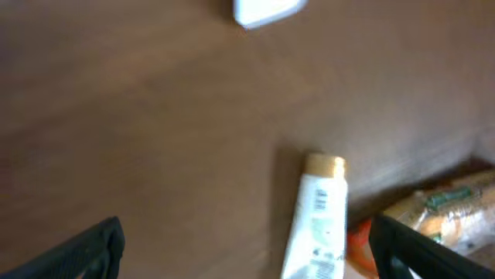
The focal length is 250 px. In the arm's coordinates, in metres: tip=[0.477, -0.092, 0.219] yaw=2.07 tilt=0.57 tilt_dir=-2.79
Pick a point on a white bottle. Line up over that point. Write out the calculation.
White bottle: pixel (315, 250)
Where the gripper would land: (230, 185)
Offset right in the picture ≈ 0.099 m
Offset up in the picture ≈ -0.072 m
Picture right, in the arm's axes = (cos(yaw), sin(yaw)) = (cos(2.07), sin(2.07)) = (-0.479, 0.878)
Picture up, in the arm's axes = (-sin(yaw), cos(yaw)) = (-0.878, -0.479)
Move = offset right × picture right + offset up × picture up = 0.099 × (-0.479, 0.878) + (-0.072) × (-0.878, -0.479) = (0.016, 0.121) m
Target = tip + move = (0.477, -0.092) + (0.016, 0.121) = (0.493, 0.029) m
Length of the move = √(0.016² + 0.121²) = 0.122 m
Lined up before moving (within 0.02 m)? 0.122 ≥ 0.02, so no
